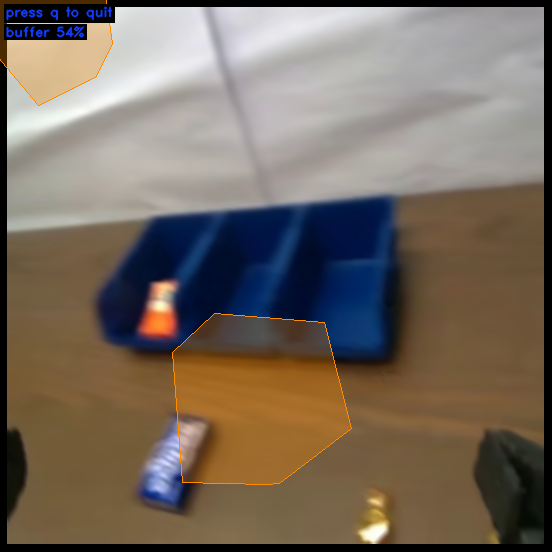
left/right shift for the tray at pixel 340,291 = Right by 0.08 meters
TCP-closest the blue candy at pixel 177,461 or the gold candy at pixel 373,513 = The gold candy
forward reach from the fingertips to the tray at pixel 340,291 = 0.38 meters
